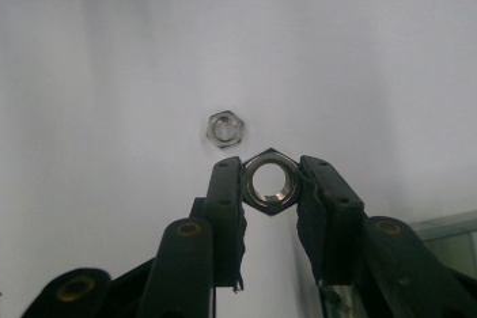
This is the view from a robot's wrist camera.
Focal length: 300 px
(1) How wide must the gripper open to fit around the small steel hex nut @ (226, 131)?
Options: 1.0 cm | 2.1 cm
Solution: 2.1 cm
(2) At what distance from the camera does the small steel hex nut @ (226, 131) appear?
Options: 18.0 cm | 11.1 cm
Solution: 18.0 cm
